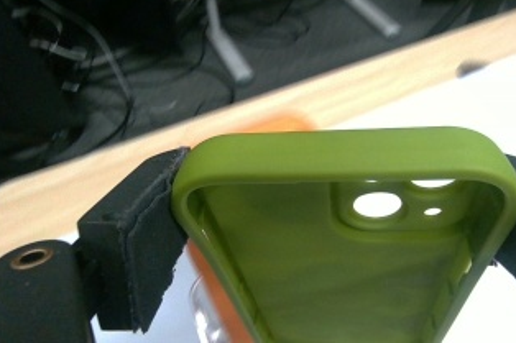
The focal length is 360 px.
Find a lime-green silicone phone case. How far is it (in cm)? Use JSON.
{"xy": [337, 274], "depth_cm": 10.5}
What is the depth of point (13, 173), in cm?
109.1
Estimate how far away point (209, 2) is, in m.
1.515
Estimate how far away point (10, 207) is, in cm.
32.2
